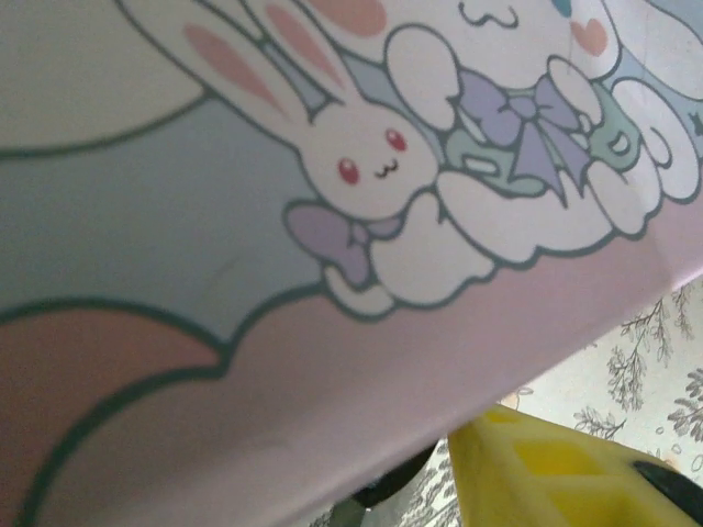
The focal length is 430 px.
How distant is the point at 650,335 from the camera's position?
0.185 meters

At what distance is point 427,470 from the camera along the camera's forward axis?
0.116m

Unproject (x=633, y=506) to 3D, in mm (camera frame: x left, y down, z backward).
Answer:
(-36, 31, -54)

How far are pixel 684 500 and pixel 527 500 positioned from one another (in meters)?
0.020

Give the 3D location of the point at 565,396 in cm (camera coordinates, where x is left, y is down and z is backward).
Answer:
(-7.3, 4.6, -14.9)

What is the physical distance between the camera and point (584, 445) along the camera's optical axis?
0.068 m

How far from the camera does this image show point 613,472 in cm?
6.1

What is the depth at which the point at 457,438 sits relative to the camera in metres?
0.081

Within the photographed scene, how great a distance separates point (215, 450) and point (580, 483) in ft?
0.161

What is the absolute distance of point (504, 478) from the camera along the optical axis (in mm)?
60

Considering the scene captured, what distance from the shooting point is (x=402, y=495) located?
110mm

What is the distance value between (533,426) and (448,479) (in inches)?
2.10

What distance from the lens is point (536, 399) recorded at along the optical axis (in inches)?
5.59

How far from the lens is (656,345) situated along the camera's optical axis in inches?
7.28

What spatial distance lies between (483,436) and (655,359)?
6.03 inches

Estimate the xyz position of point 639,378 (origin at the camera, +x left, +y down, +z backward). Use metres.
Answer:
(-0.116, 0.047, -0.173)
